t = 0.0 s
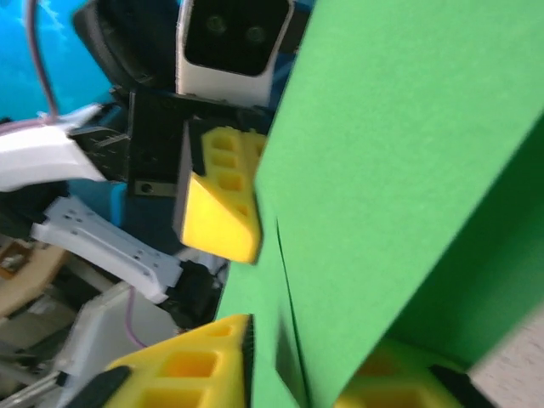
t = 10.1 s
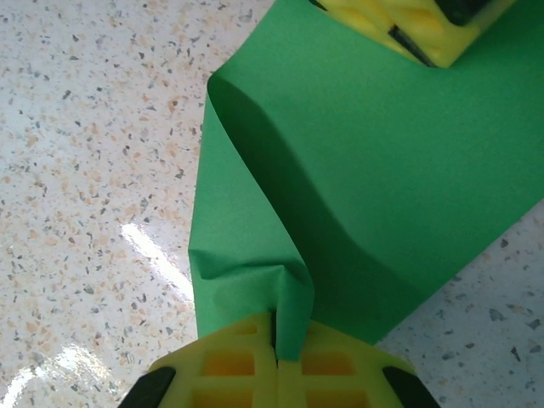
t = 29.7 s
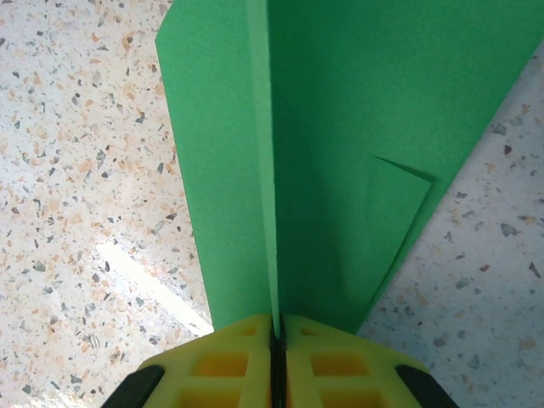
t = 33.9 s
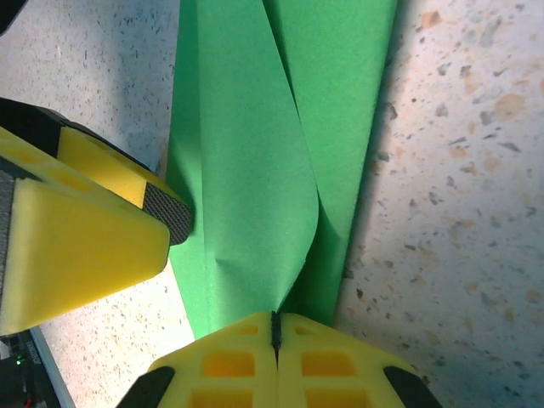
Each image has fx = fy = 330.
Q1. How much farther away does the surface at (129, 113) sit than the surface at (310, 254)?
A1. 77 millimeters

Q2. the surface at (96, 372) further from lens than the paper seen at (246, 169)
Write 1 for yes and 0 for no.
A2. 1

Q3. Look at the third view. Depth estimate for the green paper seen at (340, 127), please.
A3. 88 millimeters

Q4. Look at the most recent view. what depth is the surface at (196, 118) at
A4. 129 millimeters

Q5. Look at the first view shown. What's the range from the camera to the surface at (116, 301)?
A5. 901 millimeters

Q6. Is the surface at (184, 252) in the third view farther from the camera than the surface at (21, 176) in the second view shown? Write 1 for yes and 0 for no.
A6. 0

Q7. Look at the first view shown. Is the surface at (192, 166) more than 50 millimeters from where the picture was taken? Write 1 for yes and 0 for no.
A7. 1

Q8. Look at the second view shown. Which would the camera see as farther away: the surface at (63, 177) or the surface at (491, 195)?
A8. the surface at (63, 177)

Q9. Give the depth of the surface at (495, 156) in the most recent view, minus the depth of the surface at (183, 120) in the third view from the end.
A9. -55 millimeters

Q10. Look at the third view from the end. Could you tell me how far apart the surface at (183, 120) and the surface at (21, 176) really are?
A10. 76 millimeters

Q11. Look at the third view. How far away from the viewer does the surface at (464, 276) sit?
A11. 88 millimeters

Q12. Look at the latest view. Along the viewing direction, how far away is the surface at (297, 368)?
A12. 63 millimeters

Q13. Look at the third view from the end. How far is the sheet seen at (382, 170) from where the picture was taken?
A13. 101 millimeters

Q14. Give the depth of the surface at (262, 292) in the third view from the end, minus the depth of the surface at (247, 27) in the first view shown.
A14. -48 millimeters

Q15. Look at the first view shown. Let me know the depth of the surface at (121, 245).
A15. 466 millimeters

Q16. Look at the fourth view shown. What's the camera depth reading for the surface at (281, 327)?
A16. 80 millimeters

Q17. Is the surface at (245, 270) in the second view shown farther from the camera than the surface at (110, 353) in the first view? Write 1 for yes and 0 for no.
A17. 0

